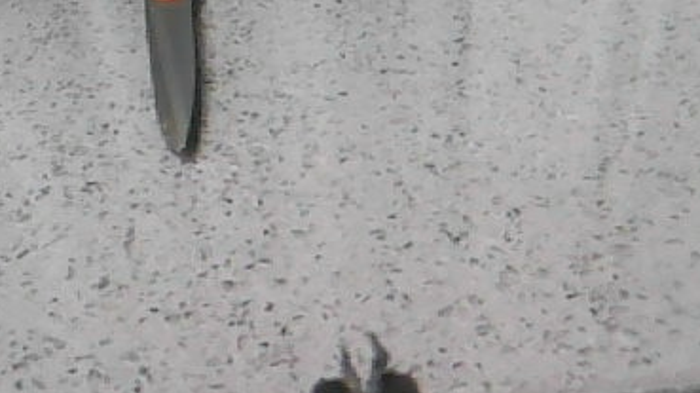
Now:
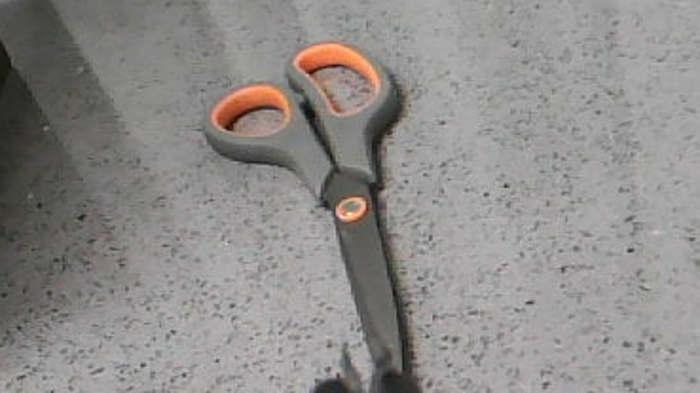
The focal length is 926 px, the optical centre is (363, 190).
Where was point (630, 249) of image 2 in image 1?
[455, 63]
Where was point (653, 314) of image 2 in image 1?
[467, 114]
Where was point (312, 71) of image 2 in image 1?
out of view
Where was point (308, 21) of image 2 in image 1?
out of view
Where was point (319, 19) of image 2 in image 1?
out of view
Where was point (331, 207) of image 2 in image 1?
out of view
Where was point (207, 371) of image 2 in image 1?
out of view
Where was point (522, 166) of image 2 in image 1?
out of view
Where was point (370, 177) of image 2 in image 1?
out of view
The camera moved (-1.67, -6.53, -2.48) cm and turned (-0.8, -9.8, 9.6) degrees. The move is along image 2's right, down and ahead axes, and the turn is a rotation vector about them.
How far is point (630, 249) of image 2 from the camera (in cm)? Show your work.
Same point in image 1: (455, 63)
Lens distortion: small
With the camera's turn undone = (455, 63) rotated by (0.8, 9.8, -9.6) degrees = (594, 18)
Parallax in y = 18 - 249 = -231 px
Pixels from centre = 18 - 190 = -172 px
Depth = (focal length · move down - pixels from centre · move ahead) / parallax = (926 · (-6.53) - (-172) · (-2.48)) / (-231) = (-6046.78 - 426.56) / (-231) = -6473.34 / (-231) = 28.0 cm
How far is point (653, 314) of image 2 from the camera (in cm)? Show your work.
Same point in image 1: (467, 114)
Lens distortion: small
With the camera's turn undone = (467, 114) rotated by (0.8, 9.8, -9.6) degrees = (616, 68)
Parallax in y = 68 - 314 = -246 px
Pixels from centre = 68 - 190 = -122 px
Depth = (focal length · move down - pixels from centre · move ahead) / parallax = (926 · (-6.53) - (-122) · (-2.48)) / (-246) = (-6046.78 - 302.56) / (-246) = -6349.34 / (-246) = 25.8 cm
